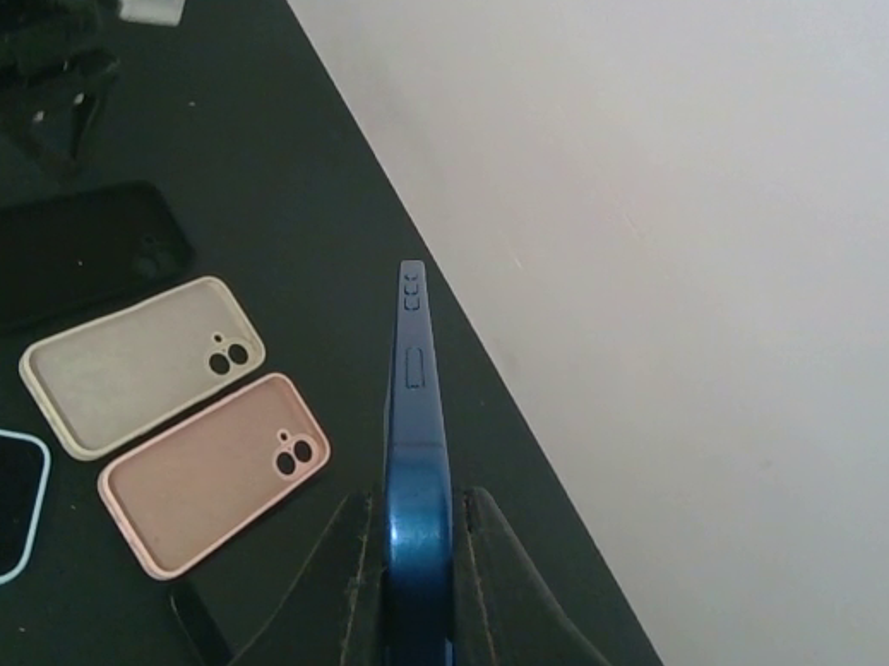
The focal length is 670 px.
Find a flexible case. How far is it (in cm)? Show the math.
Pixel: (187, 490)
Opposite edges: (186, 421), (248, 524)
Span in the image = sqrt((248 - 186)^2 + (524 - 421)^2) = 120 px
Physical span: about 7.6 cm
Distance from the camera = focal length * physical span / span in the image = 670 * 7.6 / 120 = 42.4 cm
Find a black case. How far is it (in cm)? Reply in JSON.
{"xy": [31, 262], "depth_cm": 40.7}
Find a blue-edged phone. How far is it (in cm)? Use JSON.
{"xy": [415, 459], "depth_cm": 8.7}
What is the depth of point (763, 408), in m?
0.515
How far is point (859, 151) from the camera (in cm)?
43.6
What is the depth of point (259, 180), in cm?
56.9
